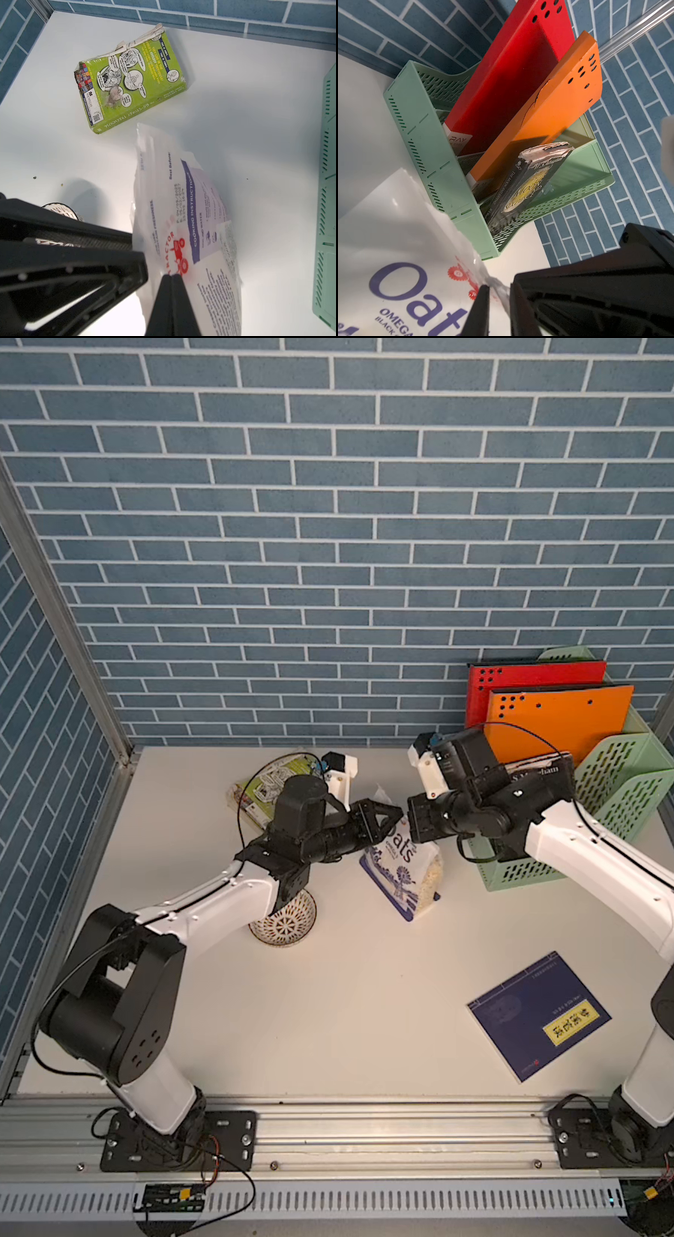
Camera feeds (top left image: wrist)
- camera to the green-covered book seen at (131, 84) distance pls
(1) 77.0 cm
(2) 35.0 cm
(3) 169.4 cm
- (2)
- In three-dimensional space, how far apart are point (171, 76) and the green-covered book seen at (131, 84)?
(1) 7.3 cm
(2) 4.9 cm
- (1)
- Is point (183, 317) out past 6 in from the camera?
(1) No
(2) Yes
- (1)
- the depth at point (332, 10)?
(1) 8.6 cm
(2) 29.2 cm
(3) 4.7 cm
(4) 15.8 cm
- (2)
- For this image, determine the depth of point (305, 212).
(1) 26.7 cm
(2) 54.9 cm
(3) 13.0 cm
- (1)
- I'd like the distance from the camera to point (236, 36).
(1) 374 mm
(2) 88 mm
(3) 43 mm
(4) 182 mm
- (1)
